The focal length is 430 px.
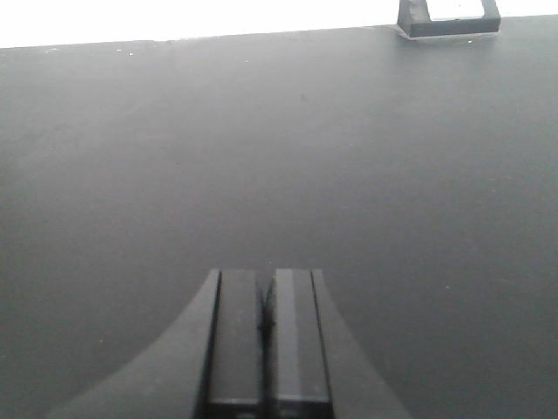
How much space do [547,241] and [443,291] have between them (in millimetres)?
101

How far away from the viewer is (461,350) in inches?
9.62

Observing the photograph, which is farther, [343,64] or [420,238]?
[343,64]

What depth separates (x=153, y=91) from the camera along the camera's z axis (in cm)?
61.2

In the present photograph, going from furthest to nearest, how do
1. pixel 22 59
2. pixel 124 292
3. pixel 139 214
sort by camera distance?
1. pixel 22 59
2. pixel 139 214
3. pixel 124 292

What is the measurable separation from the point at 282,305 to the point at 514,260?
258 mm

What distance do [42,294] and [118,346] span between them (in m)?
0.08

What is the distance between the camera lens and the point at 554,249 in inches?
11.94

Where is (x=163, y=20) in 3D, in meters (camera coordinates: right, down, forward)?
(-0.202, -0.326, 0.833)

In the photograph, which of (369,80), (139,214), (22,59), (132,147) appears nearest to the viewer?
(139,214)

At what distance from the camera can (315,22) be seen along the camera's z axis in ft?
2.79

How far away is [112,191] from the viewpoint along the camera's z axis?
0.40 metres

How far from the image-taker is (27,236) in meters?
0.35

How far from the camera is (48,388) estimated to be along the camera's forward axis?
236mm

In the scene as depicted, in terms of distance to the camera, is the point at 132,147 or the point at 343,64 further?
the point at 343,64

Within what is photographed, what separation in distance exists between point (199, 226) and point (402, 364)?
185 millimetres

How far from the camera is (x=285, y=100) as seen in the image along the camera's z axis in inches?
21.85

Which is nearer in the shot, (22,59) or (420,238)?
(420,238)

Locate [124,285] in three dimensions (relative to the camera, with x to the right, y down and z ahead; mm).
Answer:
(-99, 66, 297)

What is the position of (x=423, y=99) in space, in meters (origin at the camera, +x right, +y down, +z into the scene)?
(0.187, -0.109, 0.524)

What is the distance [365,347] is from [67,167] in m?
0.34

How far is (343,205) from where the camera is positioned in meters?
0.36

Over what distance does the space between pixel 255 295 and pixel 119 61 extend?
72.4cm
